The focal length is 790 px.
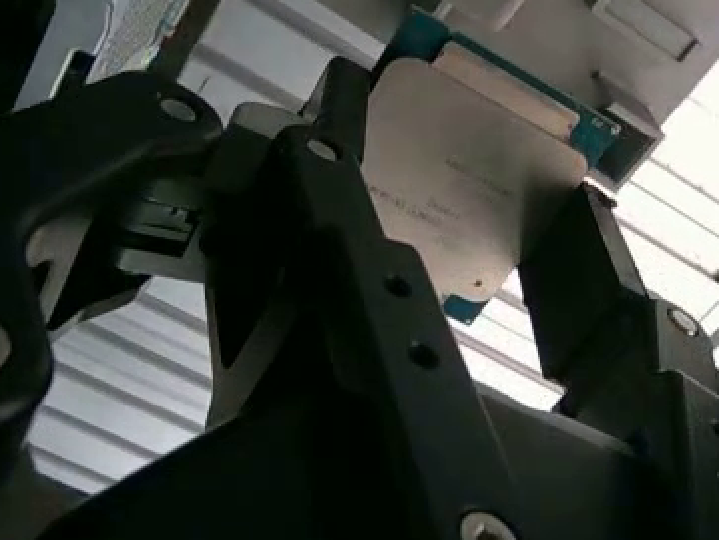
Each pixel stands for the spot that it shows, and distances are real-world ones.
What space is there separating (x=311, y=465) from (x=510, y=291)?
40.9 cm

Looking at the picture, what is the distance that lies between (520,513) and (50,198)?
5.5cm

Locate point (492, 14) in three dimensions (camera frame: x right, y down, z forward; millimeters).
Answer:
(42, -80, 239)

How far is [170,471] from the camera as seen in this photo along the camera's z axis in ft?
0.223

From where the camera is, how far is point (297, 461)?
73 millimetres

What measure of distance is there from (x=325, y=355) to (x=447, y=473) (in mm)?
22

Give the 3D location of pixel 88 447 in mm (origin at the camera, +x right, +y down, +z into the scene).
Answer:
(-182, 119, 555)

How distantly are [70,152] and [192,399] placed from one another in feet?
1.499

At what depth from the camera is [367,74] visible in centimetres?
13.8

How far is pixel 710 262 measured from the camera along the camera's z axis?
1.484ft

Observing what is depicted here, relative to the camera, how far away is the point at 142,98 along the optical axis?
10.4cm

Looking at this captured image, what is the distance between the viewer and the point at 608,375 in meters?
0.116

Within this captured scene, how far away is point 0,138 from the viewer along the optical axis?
86 mm

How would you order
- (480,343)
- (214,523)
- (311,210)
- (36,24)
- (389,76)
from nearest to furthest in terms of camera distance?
1. (214,523)
2. (311,210)
3. (389,76)
4. (36,24)
5. (480,343)

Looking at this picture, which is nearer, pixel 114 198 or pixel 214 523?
pixel 214 523

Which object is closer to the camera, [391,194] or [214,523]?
[214,523]

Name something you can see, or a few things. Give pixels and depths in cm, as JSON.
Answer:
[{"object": "cpu", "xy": [463, 174], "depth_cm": 14.2}]

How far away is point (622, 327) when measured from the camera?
0.121m
